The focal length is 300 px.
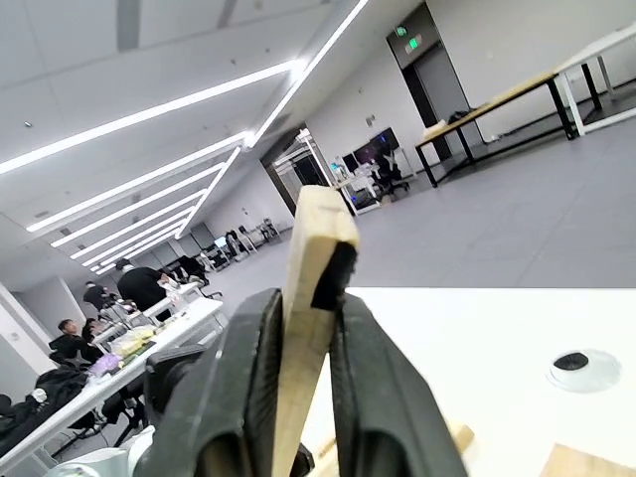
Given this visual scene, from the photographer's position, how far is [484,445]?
28.7cm

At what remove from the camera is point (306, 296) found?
0.078m

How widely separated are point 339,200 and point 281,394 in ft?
0.206

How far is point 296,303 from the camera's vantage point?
0.079m

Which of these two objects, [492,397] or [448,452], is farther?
[492,397]

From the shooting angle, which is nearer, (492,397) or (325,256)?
(325,256)

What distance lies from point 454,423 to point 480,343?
0.433ft

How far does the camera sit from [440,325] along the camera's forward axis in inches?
19.00

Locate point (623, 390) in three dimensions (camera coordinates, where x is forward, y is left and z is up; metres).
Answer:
(0.263, -0.277, -0.110)

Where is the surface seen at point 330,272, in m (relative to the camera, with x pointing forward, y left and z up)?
(0.075, -0.005, -0.002)

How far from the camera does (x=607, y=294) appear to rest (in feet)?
1.180

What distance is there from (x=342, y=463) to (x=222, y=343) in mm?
37

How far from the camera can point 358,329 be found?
0.073 m

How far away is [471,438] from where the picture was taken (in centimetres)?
29.7

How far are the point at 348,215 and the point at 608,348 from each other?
37.8 cm

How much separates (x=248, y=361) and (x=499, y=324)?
17.65 inches

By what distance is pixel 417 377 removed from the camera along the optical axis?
0.064m

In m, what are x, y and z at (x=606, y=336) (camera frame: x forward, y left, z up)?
(0.317, -0.312, -0.074)

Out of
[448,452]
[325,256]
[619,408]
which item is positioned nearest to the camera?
[448,452]

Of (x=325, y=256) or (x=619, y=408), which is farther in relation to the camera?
(x=619, y=408)

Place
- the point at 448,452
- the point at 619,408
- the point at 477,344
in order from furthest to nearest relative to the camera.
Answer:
the point at 477,344, the point at 619,408, the point at 448,452

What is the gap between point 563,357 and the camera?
1.063ft

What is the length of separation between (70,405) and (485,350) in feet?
5.628
